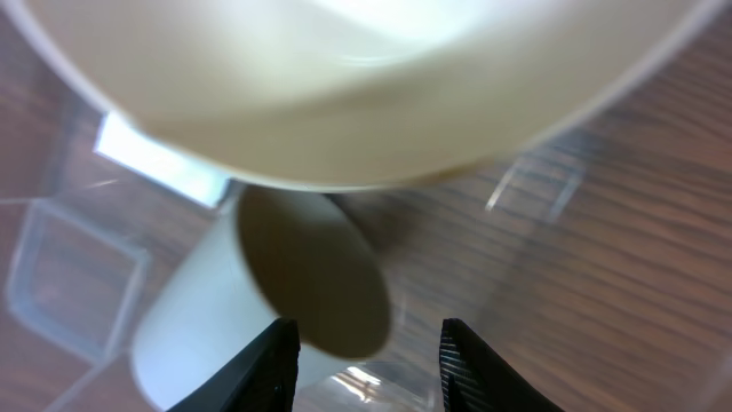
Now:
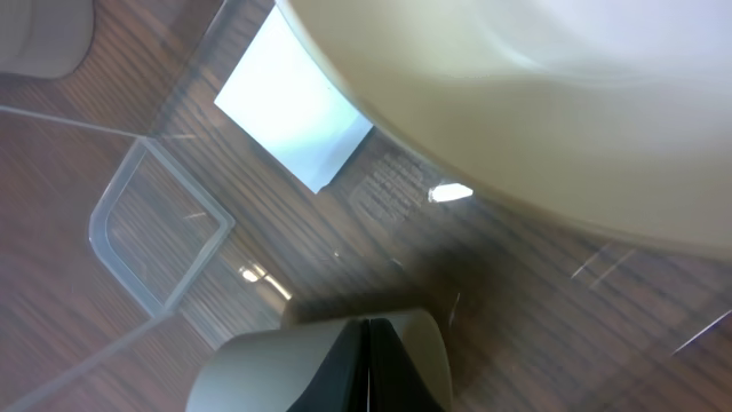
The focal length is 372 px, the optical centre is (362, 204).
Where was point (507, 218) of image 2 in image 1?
hidden
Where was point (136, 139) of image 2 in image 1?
[31, 203]
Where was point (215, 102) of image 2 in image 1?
[98, 150]
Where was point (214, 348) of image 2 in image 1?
hidden
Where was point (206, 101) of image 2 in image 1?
[90, 151]
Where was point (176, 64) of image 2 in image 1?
[50, 123]
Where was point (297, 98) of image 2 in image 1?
hidden
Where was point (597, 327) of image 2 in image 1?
[469, 254]
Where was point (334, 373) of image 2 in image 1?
on the gripper
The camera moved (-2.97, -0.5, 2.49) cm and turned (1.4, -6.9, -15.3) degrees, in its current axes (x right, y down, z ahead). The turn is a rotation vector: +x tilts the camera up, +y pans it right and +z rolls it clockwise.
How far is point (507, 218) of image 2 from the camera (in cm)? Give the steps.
In image 1: hidden, so can't triangulate
Depth by eye ≈ 15.2 cm
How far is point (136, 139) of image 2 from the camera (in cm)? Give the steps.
In image 1: (31, 203)
Lens distortion: small
Corrected for the turn = (31, 203) rotated by (-1.4, 6.9, 15.3) degrees = (113, 138)
Parallax in x = 113 − 136 = -23 px
Pixels from centre = 113 − 362 = -249 px
Depth = (focal length × move right − pixels from centre × move ahead) / parallax = (372 × (-2.97) − (-249) × 2.49) / (-23) = (-1104.84 − (-620.01)) / (-23) = -484.83 / (-23) = 21.1 cm
